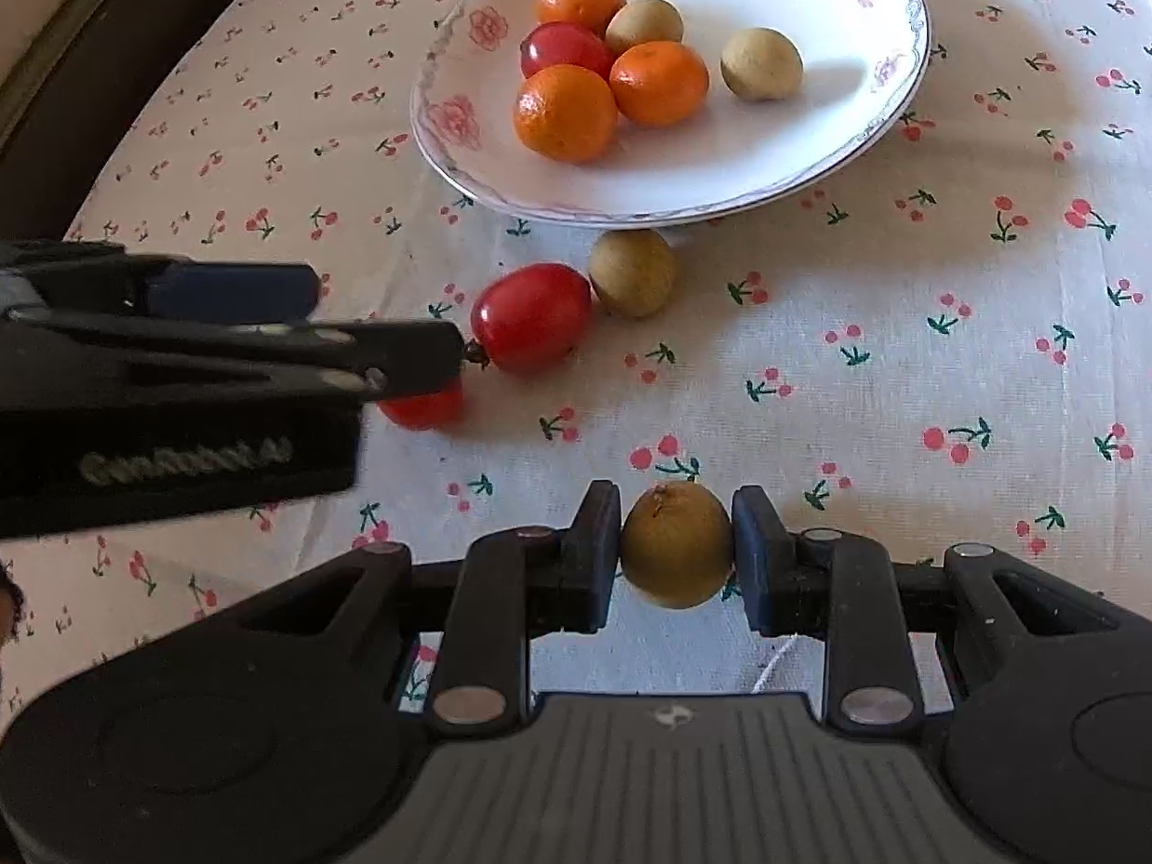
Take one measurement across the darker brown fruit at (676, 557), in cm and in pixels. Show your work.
Actual size ≈ 2.5 cm
Edges: (676, 480), (676, 609)
Size in pixels = 609 - 480 = 129 px
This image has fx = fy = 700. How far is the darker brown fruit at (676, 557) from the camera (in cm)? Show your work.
Distance from the camera = focal length · actual size / size in pixels = 700 · 2.5 / 129 = 13.6 cm
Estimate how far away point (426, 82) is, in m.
0.24
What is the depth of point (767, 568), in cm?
10.4
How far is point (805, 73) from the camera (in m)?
0.24
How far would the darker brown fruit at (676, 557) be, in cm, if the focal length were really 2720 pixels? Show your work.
Distance from the camera = focal length · actual size / size in pixels = 2720 · 2.5 / 129 = 52.7 cm
